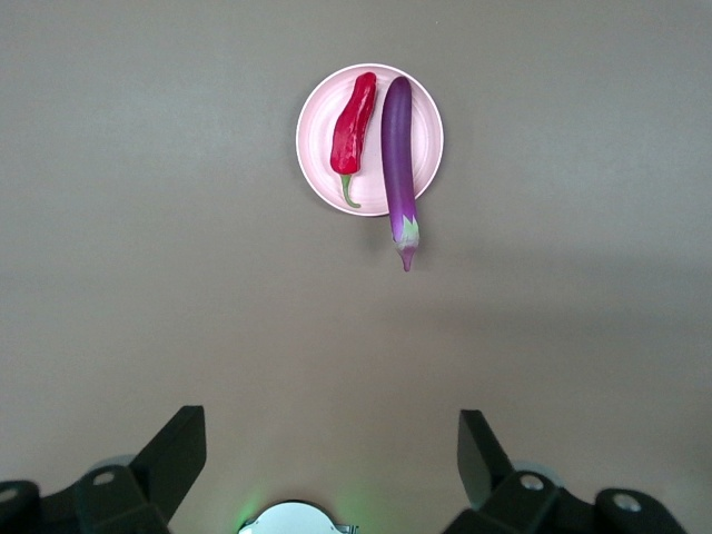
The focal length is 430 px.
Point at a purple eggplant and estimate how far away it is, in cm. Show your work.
Position in the image: (396, 119)
Opposite edges: (394, 79), (404, 269)
Size in the image = sqrt((404 - 394)**2 + (269 - 79)**2) = 190 px
Real size ~ 24.7 cm
Distance from the camera = focal length * real size / size in the image = 430 * 24.7 / 190 = 55.9 cm
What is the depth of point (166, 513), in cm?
12.3
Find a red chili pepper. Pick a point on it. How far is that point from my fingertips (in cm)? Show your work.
Where the fingertips would meet: at (332, 434), depth ~ 16.4 cm
Red chili pepper: at (349, 132), depth ~ 56.6 cm
Forward = object depth - fingertip depth = 56.6 - 16.4 = 40.2 cm
Right of the fingertips ~ -0.2 cm
Down from the fingertips ~ -24.5 cm
Distance = sqrt(forward**2 + right**2 + down**2) = sqrt(40.2**2 + (-0.2)**2 + (-24.5)**2) = 47.1 cm
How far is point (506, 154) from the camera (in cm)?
60.9
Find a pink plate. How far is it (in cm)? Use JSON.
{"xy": [325, 105], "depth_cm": 57.9}
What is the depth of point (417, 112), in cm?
58.7
